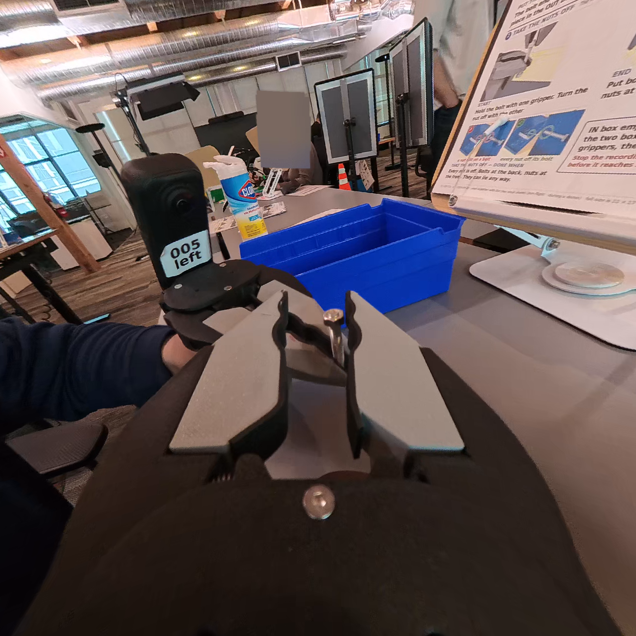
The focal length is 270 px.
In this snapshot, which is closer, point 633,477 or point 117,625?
point 117,625

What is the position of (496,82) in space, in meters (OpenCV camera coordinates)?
(0.204, -0.270, 0.305)

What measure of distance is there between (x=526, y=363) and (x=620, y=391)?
62mm

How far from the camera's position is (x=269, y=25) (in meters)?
4.696

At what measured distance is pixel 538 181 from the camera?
0.253 m

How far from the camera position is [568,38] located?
9.61 inches

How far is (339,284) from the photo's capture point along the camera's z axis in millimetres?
315

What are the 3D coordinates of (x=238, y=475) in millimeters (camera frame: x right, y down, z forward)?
(-17, 34, 57)

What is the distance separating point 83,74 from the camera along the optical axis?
426.9 centimetres

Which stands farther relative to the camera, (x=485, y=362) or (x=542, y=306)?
(x=542, y=306)

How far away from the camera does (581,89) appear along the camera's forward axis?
23.2cm

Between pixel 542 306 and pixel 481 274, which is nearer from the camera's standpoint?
pixel 542 306

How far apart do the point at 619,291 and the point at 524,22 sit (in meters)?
0.306

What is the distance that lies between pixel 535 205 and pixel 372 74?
47.69 inches

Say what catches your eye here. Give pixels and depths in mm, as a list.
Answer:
- white stand (550,296): 321 mm
- bolt (335,335): 134 mm
- blue bin (378,268): 320 mm
- wipes canister (242,203): 760 mm

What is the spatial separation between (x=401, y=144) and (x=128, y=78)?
6364 mm

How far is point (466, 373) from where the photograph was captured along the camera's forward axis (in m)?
0.263

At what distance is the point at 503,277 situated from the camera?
0.373m
